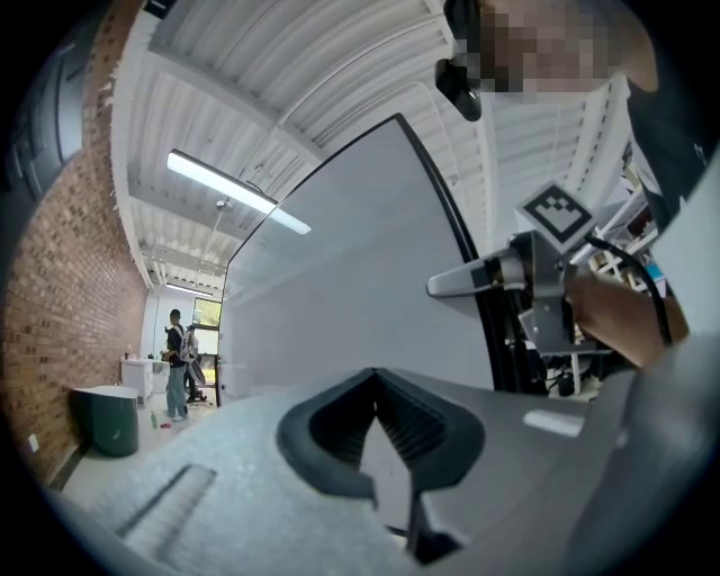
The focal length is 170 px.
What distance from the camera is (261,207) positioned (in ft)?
4.159

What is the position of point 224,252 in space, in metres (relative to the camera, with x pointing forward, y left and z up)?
(2.303, 2.272, 0.556)

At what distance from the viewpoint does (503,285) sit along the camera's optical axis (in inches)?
4.77

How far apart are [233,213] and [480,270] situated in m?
2.429

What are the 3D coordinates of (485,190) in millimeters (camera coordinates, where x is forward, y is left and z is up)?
(1652, -1497, 1176)

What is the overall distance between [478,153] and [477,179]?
1.166 ft

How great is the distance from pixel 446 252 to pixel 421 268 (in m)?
0.033

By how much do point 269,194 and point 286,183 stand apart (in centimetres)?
23.6

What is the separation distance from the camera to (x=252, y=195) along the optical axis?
1.132 metres

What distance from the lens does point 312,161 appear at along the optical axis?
1146mm

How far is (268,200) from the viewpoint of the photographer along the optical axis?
1.229 meters

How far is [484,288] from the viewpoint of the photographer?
0.128 metres

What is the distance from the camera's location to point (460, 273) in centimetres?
14.7

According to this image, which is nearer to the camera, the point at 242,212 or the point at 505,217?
the point at 242,212

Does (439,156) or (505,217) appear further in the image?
(505,217)

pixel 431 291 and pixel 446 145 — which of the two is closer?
pixel 431 291

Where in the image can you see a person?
[176, 361]

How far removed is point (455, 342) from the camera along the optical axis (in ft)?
0.510
